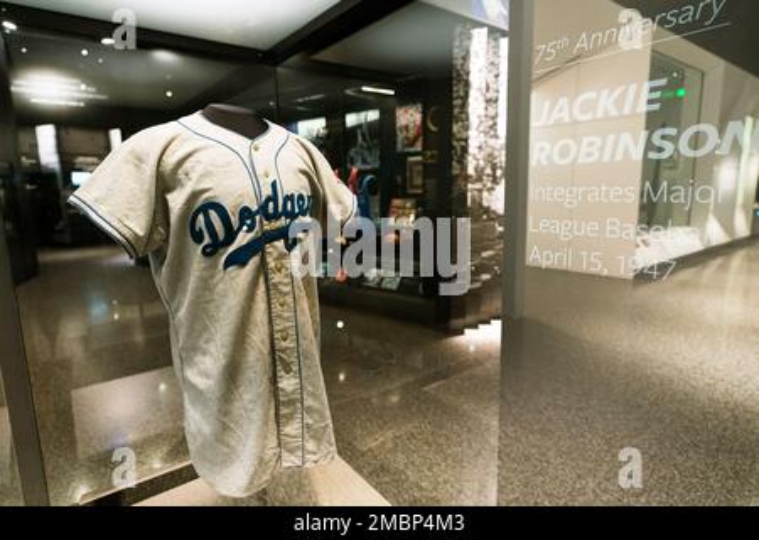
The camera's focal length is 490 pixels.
The longest visible dimension of the gray baseball jersey is 0.840 m.
The depth of the gray baseball jersey is 1.072 m.
Side to side, the width of the gray baseball jersey is about 0.476 m.
